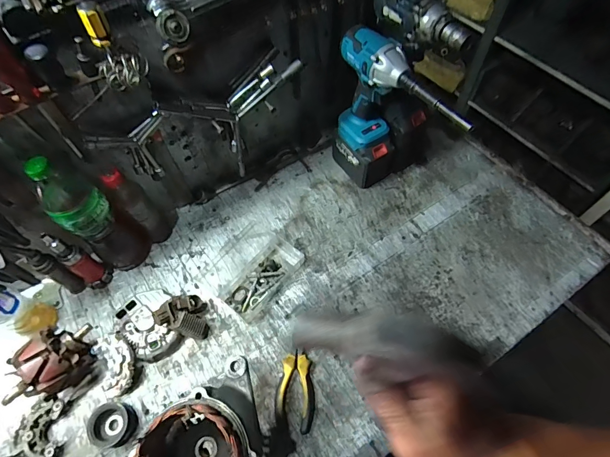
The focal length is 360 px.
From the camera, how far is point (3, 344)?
0.632 metres

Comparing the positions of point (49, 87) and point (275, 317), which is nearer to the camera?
point (49, 87)

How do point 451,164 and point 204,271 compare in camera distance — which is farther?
point 451,164

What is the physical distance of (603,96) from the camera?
1.208 m

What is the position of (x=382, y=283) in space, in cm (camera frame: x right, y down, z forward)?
(14.1, 10.1, 66.3)

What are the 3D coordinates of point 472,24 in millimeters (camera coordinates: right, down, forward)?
(629, -767, 1362)

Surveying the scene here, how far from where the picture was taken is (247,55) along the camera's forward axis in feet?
1.882

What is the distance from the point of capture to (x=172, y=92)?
1.794ft

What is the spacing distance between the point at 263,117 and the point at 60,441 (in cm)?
63.6

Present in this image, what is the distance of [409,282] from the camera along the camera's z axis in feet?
2.172

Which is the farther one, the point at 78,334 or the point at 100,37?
the point at 78,334

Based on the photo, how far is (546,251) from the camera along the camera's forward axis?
68.7 cm

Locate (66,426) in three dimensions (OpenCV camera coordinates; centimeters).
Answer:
(-37.2, 31.0, 56.6)

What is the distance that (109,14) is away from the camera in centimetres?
43.5

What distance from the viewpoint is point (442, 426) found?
25.3cm

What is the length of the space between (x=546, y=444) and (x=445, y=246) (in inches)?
16.75

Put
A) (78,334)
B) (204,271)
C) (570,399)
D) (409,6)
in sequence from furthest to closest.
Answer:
(570,399), (204,271), (78,334), (409,6)

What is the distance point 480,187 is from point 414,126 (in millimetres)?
216

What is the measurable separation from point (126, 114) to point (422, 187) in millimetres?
565

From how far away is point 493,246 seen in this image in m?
0.691

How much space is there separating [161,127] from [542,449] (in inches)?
24.67

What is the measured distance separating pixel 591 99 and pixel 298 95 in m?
1.134

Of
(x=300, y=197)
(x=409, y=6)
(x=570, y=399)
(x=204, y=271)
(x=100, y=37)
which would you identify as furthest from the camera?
(x=570, y=399)
